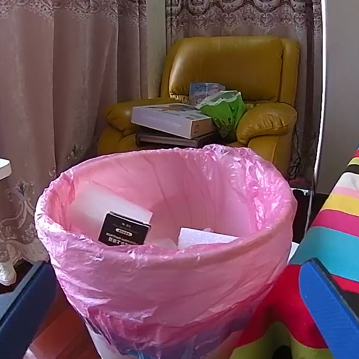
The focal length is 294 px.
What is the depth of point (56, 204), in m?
0.276
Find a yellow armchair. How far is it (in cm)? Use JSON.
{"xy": [247, 62], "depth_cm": 157.6}
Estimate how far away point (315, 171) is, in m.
1.789
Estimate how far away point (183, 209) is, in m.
0.403
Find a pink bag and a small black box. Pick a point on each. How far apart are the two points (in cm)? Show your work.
Pink bag: at (175, 273), depth ≈ 17.2 cm
Small black box: at (123, 230), depth ≈ 26.0 cm
Difference across the image ≈ 5.0 cm
Depth difference = 26.0 - 17.2 = 8.8 cm
Straight-line distance = √(difference across the image² + depth difference²) = √(5.0² + 8.8²) = 10.1 cm
